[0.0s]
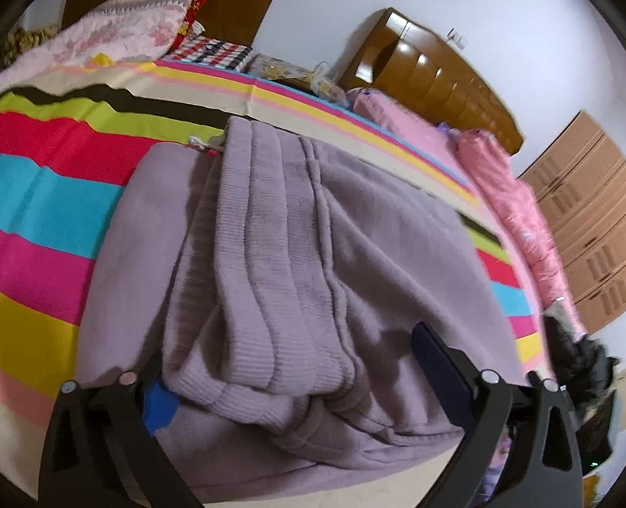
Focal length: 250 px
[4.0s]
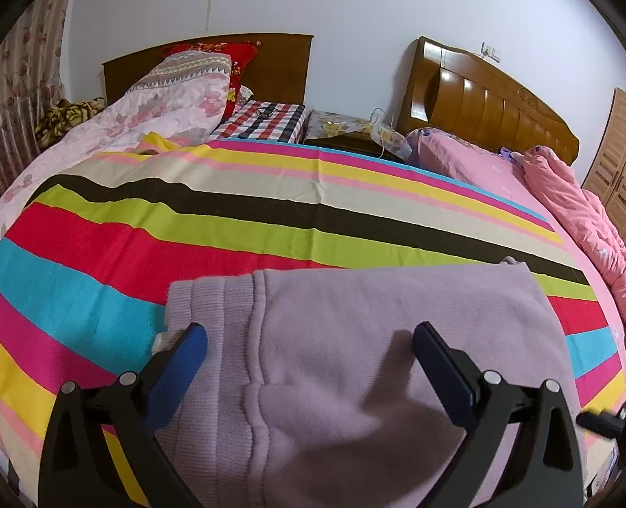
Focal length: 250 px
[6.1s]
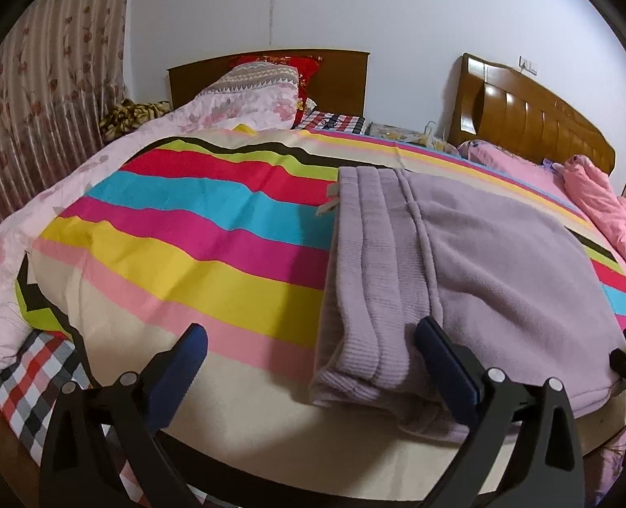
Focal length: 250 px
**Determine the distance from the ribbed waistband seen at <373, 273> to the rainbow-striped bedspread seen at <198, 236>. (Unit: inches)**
6.2

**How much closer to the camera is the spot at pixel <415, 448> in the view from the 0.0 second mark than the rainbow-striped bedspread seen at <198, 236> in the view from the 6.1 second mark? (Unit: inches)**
4.6

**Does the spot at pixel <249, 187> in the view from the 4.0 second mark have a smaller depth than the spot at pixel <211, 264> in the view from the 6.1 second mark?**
No.

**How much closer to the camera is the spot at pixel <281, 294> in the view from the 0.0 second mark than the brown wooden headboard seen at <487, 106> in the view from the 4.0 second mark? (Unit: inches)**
40.1

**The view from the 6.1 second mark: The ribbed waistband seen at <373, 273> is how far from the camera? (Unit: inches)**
5.0

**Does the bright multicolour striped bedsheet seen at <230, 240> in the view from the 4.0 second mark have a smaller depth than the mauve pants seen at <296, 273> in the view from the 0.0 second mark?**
No.

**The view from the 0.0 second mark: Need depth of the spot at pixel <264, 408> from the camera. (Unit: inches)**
3.1

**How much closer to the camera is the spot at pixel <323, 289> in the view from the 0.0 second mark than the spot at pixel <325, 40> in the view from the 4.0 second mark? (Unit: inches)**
37.9

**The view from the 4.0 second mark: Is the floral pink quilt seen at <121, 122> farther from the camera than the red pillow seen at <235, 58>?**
No.

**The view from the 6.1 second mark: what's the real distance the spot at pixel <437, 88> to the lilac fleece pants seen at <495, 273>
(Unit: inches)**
68.1

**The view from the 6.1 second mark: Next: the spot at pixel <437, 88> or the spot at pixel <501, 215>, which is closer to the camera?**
spot at pixel <501, 215>

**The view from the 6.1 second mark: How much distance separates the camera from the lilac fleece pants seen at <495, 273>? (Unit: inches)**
4.8

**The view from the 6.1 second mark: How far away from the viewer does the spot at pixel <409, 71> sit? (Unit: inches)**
48.0

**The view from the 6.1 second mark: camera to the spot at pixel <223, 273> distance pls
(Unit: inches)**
7.3

